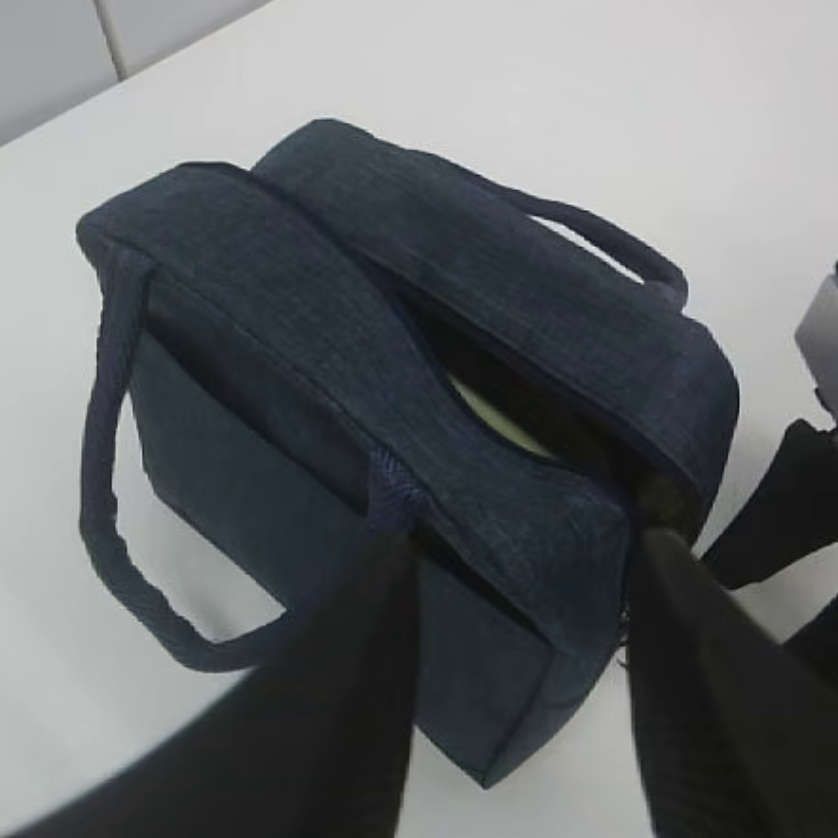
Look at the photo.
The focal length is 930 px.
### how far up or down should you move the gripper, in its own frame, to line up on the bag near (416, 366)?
Down: 32 millimeters.

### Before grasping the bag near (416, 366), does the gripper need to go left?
Yes.

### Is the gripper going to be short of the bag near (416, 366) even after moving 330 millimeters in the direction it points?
No.

